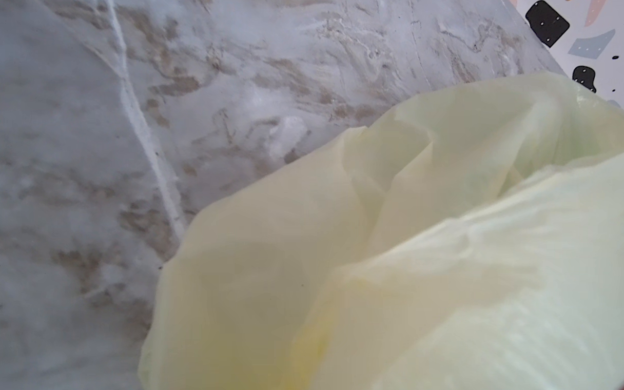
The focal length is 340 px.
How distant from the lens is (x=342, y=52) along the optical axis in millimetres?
211

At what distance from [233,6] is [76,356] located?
153 mm

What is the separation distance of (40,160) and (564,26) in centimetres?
54.4

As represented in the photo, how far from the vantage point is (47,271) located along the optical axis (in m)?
0.102

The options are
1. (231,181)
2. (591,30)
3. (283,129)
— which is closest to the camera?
(231,181)

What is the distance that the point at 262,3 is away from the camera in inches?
7.50

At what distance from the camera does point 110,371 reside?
99 mm

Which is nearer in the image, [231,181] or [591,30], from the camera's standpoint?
[231,181]

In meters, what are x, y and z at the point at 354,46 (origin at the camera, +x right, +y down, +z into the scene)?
(0.026, -0.081, 0.219)

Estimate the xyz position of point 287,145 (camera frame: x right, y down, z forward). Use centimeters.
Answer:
(-1.1, -2.0, 16.4)

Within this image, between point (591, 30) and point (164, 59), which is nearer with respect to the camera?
point (164, 59)

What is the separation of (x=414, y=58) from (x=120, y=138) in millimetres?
198

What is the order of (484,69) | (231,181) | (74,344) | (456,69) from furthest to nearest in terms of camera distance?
1. (484,69)
2. (456,69)
3. (231,181)
4. (74,344)

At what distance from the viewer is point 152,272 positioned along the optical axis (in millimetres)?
115

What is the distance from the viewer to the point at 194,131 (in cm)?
14.3

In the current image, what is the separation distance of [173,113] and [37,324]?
0.264 ft

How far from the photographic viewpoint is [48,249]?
104mm

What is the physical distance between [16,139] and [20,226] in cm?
2.6

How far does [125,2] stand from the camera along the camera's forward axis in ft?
0.494

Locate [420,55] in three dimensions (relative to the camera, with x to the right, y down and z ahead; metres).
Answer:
(0.078, -0.091, 0.258)

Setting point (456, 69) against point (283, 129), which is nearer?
point (283, 129)

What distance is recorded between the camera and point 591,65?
18.11 inches

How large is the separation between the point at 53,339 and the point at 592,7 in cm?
57.0
